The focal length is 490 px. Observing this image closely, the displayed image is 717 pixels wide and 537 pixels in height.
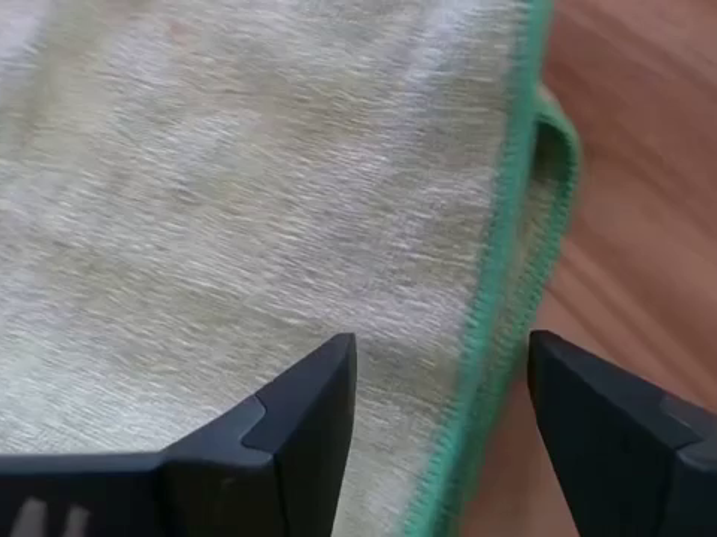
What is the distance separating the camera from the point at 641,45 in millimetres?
105

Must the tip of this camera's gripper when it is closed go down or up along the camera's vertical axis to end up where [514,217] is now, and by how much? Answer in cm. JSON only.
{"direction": "up", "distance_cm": 3.0}

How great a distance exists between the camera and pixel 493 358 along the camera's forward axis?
10.0 centimetres

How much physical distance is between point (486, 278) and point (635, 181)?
0.038 meters

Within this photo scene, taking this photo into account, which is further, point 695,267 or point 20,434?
point 20,434

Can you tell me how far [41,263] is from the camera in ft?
0.532

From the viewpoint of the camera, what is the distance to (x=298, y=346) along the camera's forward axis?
0.120 meters

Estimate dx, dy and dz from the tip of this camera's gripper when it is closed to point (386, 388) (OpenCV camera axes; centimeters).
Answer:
(-1.3, 0.8, 0.1)

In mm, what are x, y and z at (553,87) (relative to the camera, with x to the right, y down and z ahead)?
(46, -42, 109)

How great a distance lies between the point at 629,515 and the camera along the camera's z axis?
0.064m

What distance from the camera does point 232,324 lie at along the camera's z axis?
5.06 inches

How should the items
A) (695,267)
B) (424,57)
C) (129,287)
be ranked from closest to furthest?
(695,267) < (424,57) < (129,287)

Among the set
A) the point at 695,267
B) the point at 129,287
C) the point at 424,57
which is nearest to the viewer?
the point at 695,267

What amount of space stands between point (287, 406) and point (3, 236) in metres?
0.150

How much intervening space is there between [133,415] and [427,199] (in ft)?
0.328

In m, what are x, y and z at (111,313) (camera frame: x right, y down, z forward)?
(-0.072, 0.013, 0.147)

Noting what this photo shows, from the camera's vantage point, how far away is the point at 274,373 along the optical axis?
0.400 feet

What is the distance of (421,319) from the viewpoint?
0.107 metres

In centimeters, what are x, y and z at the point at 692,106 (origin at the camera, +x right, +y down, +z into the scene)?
(7.3, -3.5, 9.8)

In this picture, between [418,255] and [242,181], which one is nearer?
[418,255]

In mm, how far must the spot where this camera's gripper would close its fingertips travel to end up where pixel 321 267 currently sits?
37

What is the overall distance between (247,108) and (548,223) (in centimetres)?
8.9

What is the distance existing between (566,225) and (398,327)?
0.043 metres

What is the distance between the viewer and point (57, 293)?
0.157m

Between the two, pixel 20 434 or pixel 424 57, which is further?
pixel 20 434

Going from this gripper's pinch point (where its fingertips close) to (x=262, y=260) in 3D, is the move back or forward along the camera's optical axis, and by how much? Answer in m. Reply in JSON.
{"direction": "forward", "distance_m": 0.020}
